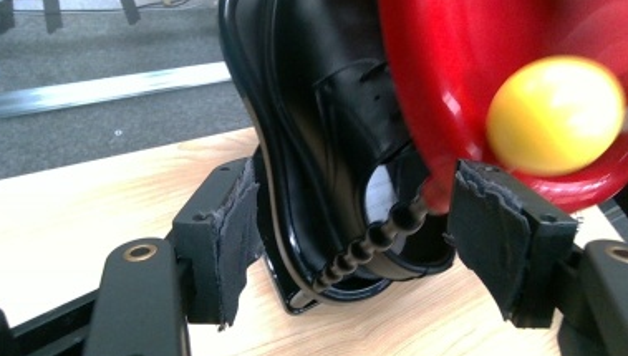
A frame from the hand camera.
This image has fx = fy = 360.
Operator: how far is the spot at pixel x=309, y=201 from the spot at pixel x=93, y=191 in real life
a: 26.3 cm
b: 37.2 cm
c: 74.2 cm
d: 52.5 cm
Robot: a
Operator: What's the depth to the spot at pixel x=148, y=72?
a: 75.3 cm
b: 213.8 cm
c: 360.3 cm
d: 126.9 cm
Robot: d
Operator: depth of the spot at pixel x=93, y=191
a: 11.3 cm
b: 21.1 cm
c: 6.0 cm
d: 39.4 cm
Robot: d
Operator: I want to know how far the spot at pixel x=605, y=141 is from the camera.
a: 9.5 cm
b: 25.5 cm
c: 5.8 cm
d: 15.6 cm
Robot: a
